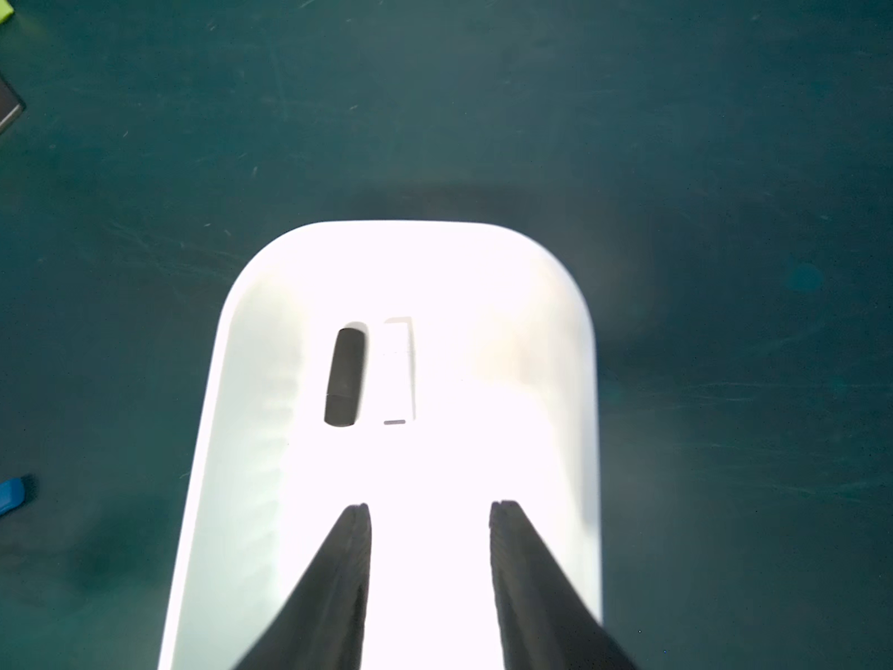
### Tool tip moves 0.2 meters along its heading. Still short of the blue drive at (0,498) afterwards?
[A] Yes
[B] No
[B]

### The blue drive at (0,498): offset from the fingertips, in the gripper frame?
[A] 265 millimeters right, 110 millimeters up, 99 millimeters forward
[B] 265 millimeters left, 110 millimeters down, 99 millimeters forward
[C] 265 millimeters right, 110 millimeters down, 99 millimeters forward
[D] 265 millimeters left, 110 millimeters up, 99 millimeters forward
[B]

